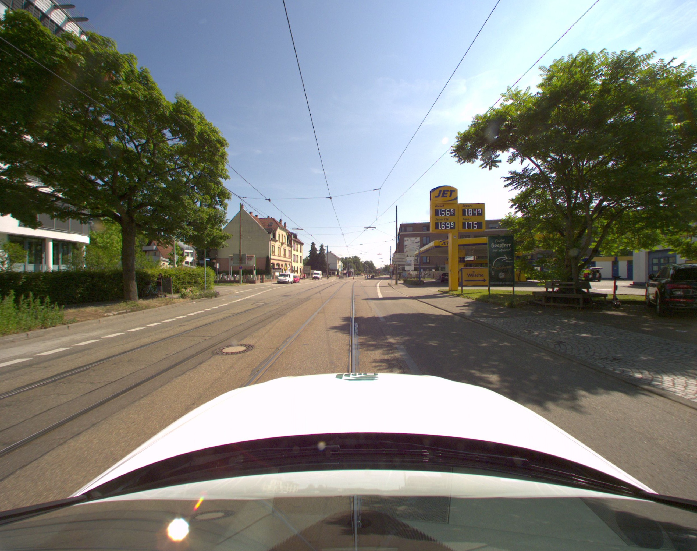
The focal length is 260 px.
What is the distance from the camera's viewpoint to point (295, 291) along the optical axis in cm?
2305

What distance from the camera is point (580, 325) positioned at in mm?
7167

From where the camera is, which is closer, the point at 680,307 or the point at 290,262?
the point at 680,307

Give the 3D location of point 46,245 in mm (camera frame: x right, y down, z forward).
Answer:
(-22153, -2017, 18814)

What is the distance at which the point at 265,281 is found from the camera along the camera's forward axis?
46.7 metres

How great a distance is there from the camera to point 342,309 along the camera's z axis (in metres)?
11.2

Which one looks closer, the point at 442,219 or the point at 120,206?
the point at 120,206

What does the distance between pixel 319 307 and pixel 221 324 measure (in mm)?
4611

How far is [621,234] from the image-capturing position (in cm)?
1302

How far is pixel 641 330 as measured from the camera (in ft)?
20.8

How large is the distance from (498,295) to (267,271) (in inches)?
1944

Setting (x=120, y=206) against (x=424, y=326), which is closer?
(x=424, y=326)

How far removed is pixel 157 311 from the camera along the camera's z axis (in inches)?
445

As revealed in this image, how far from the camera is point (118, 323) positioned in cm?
850

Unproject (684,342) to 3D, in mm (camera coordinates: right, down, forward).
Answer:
(6643, 1361, 5234)

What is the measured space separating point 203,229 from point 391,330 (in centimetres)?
1378

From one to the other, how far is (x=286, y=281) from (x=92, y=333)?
125ft

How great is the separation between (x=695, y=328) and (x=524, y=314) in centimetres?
364

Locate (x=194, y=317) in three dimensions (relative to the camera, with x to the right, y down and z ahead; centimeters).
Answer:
(-559, 151, 920)

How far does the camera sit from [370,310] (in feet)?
35.4

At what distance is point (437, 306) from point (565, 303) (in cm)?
478

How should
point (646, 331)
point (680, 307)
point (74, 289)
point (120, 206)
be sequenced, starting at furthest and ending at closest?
point (74, 289) → point (120, 206) → point (680, 307) → point (646, 331)

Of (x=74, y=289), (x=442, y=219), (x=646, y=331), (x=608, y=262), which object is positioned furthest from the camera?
(x=608, y=262)
